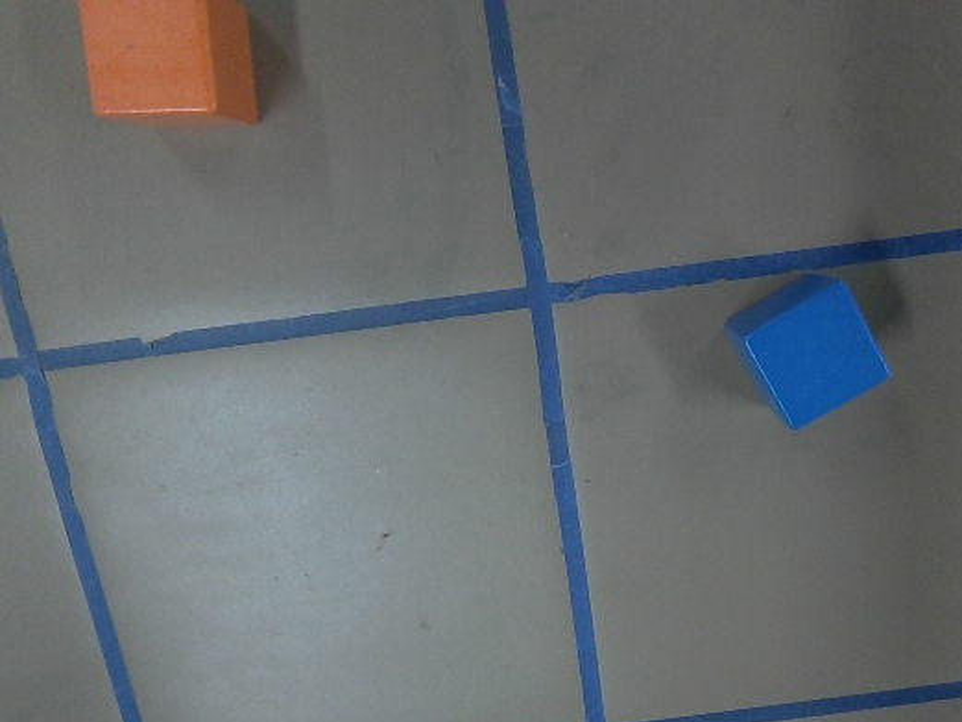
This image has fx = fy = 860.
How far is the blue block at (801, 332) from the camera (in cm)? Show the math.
Real span ≈ 6.0 cm
Endpoints: (778, 292), (843, 405)
Span in the image = √((843 - 778)² + (405 - 292)²) = 130 px
Depth = focal length · real span / span in the image = 860 · 6.0 / 130 = 39.7 cm
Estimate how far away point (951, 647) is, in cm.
46.0
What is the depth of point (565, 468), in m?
0.429
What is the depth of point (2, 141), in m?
0.384
